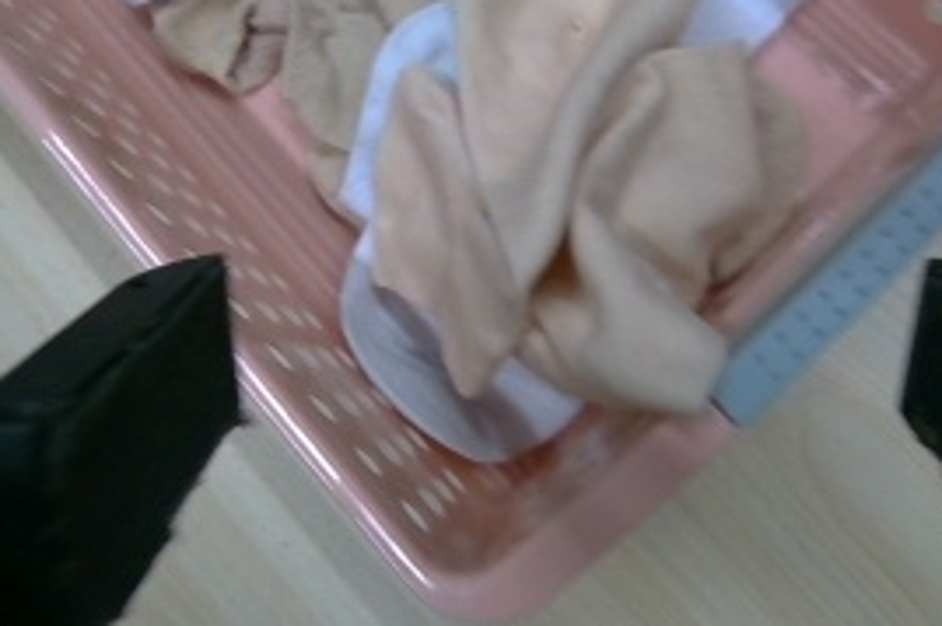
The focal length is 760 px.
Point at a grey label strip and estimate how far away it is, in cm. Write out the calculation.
Position in the image: (859, 274)
Opposite edges: (836, 249), (878, 291)
Size in the image = √((878 − 836)² + (291 − 249)²) = 59 px
Real size ≈ 1.1 cm
Distance from the camera = focal length × real size / size in the image = 760 × 1.1 / 59 = 14.2 cm
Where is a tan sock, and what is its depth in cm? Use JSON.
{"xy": [302, 15], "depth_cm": 23.7}
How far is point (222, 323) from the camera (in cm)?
8.8
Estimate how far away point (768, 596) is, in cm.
21.4
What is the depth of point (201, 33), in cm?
24.8
